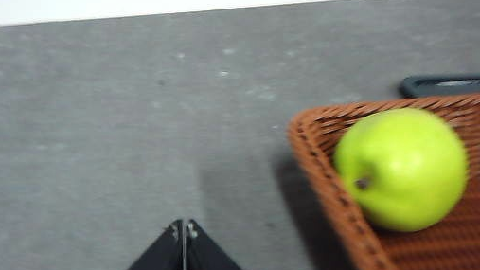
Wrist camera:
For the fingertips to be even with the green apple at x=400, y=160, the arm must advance 10.3 cm.
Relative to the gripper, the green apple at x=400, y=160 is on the right.
